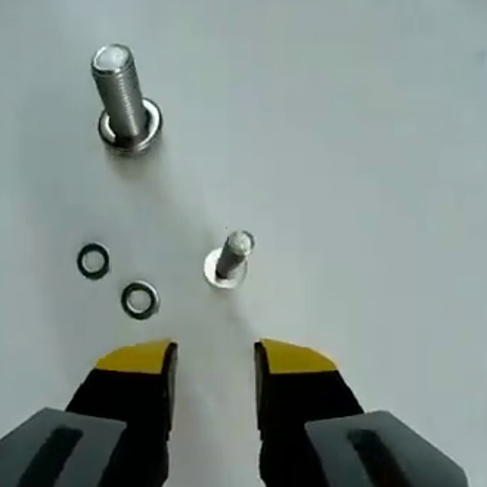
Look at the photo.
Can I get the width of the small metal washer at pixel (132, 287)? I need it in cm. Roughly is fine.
2 centimetres

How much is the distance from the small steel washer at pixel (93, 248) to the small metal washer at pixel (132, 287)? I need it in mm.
Straight line: 29 millimetres.

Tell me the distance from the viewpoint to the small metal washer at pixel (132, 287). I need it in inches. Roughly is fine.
It's about 6 inches away.

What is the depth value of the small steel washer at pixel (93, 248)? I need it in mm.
Maybe 158 millimetres.

